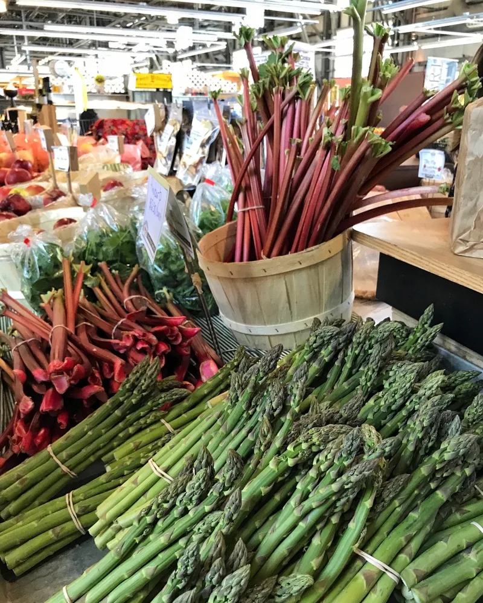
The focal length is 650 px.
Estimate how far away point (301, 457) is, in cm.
103.2
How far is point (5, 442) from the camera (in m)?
1.324
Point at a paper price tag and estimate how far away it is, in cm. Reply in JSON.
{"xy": [154, 211], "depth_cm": 148.0}
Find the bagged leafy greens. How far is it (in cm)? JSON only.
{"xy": [169, 268], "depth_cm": 173.2}
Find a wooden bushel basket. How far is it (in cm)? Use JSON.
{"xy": [278, 289], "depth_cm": 136.7}
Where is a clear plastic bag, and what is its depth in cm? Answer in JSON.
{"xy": [36, 262], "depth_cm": 169.1}
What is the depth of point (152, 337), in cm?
144.1
